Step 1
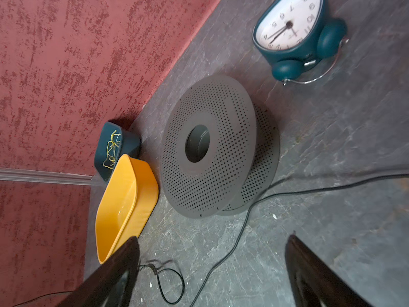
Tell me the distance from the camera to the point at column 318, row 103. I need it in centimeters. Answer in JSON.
{"value_cm": 20.8}
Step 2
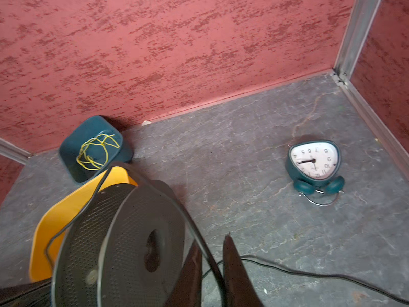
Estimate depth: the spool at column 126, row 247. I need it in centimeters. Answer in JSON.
{"value_cm": 21.6}
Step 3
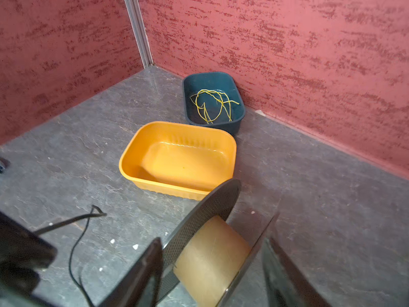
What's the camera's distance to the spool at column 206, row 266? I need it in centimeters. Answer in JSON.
{"value_cm": 17.5}
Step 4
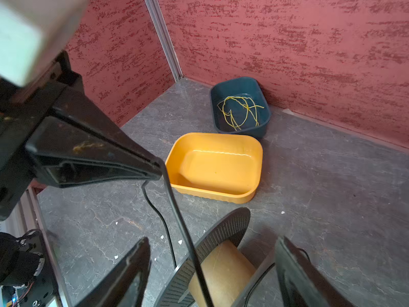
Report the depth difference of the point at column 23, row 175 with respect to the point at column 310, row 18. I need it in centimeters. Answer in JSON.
{"value_cm": -26.1}
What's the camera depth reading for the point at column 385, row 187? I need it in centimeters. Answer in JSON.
{"value_cm": 36.1}
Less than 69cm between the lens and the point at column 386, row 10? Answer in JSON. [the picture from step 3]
{"value": true}
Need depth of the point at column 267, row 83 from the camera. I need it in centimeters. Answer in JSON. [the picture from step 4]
{"value_cm": 56.2}
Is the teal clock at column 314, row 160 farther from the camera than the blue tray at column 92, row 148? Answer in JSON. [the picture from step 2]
{"value": false}
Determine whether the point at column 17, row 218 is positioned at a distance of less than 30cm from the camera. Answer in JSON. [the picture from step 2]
{"value": false}
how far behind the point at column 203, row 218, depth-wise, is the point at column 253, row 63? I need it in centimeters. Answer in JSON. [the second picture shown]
{"value_cm": 8.9}
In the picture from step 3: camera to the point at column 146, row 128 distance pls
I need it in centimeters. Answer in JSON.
{"value_cm": 44.4}
